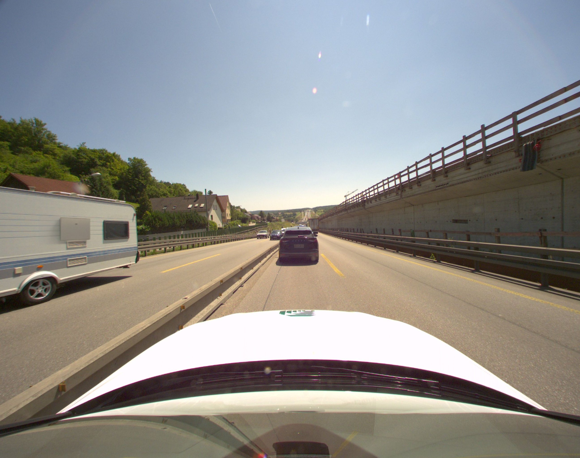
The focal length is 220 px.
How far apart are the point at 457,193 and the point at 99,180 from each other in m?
36.8

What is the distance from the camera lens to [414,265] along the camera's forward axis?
844 cm

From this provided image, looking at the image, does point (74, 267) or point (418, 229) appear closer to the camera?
point (74, 267)

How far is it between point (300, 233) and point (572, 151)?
9261 mm

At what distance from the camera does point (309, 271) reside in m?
7.55

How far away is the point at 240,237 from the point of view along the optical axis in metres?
34.0

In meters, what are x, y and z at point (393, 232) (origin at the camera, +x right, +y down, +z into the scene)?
(8.75, 0.40, 19.04)

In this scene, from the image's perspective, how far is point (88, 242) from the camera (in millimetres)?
5868

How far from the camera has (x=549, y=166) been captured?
25.3 ft

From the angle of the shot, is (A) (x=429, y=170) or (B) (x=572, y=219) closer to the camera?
(B) (x=572, y=219)

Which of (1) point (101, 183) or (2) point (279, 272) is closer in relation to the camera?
(2) point (279, 272)

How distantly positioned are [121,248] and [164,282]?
1938mm

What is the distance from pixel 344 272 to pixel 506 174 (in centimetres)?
837

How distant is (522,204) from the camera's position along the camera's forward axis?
946cm

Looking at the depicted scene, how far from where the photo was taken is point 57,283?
5.06 m

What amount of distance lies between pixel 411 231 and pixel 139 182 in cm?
8178

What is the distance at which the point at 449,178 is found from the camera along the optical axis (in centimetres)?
1236

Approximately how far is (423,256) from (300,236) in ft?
23.6

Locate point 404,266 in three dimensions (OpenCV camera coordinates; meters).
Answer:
(4.20, 1.44, 8.29)

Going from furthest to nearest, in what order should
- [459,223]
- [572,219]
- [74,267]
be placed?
1. [459,223]
2. [572,219]
3. [74,267]

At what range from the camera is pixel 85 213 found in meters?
5.77

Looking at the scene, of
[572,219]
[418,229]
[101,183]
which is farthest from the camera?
[101,183]

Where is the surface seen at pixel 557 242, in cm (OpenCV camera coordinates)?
(1002, 55, 826)
